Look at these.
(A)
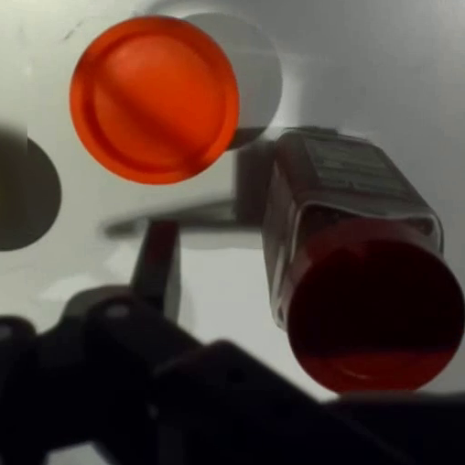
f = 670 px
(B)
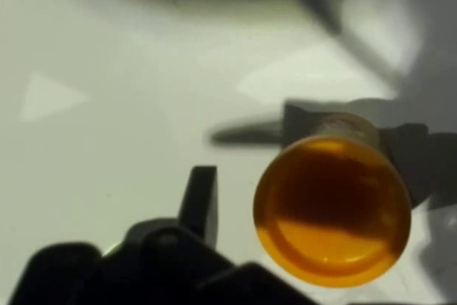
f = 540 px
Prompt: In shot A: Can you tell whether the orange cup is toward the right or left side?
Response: Left.

